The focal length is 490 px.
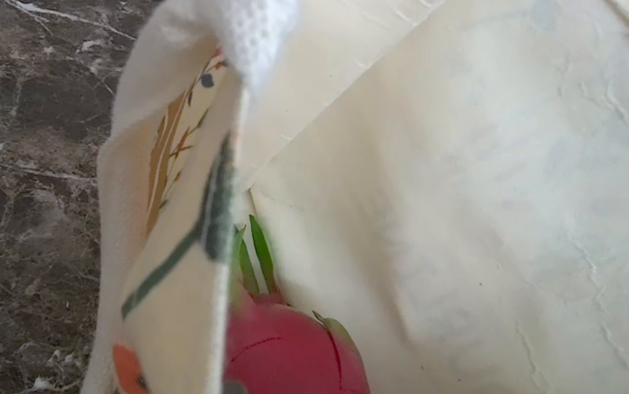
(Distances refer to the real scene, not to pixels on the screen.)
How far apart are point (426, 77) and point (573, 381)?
152 mm

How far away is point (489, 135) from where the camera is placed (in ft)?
0.824

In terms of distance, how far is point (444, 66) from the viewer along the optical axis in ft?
0.778

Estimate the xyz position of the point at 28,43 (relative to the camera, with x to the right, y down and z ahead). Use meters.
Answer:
(-0.250, -0.124, 0.376)

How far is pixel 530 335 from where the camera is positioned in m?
0.283

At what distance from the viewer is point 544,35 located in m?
0.214

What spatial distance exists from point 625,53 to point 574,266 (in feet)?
0.313

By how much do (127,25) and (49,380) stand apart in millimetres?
305

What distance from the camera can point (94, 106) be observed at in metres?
0.377

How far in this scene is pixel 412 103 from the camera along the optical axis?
0.833ft

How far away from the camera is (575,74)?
0.220 m

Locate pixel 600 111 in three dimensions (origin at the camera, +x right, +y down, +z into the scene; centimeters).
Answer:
(11.0, -3.4, 22.5)

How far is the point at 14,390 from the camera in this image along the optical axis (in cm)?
26.3

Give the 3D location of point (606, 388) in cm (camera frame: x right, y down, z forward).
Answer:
(12.7, 7.8, 27.1)

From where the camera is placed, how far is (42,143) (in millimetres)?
340

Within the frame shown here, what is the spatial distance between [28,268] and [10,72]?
6.50 inches
